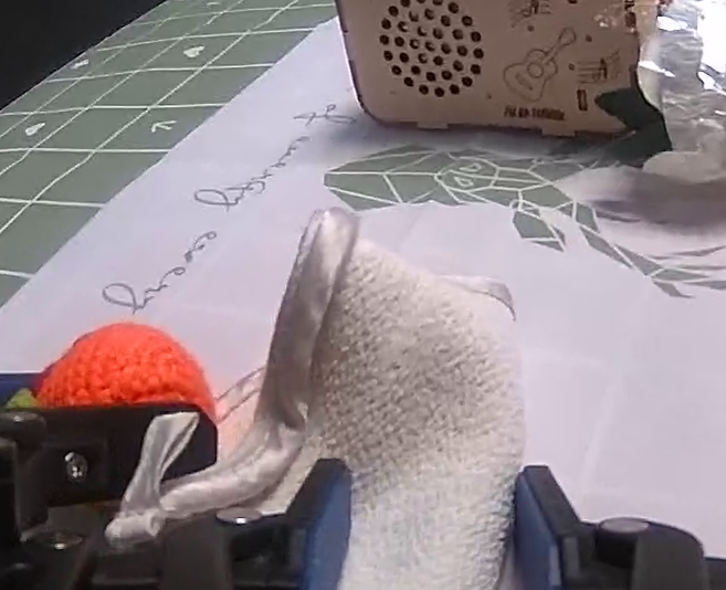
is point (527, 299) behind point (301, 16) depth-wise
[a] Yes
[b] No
b
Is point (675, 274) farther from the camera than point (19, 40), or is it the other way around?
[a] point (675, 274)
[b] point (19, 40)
b
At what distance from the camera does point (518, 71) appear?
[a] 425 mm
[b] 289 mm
b
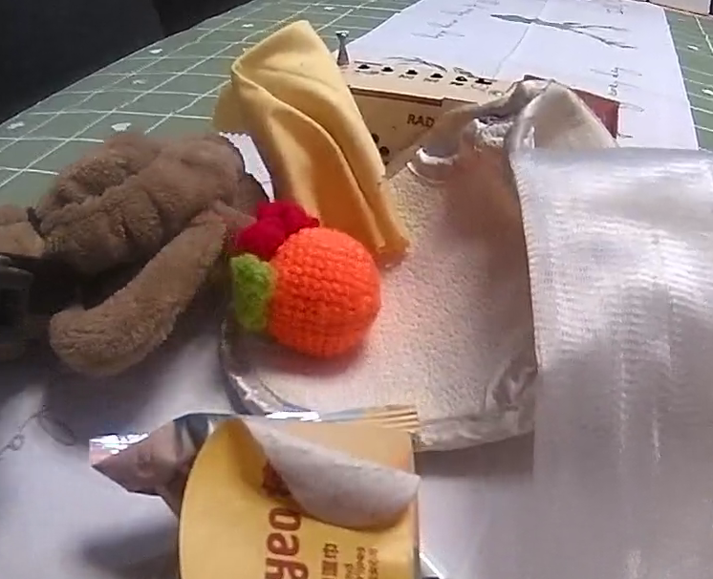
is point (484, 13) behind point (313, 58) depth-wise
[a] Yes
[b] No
a
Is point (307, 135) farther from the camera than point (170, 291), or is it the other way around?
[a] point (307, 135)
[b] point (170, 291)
a
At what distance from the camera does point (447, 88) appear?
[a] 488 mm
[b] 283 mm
b
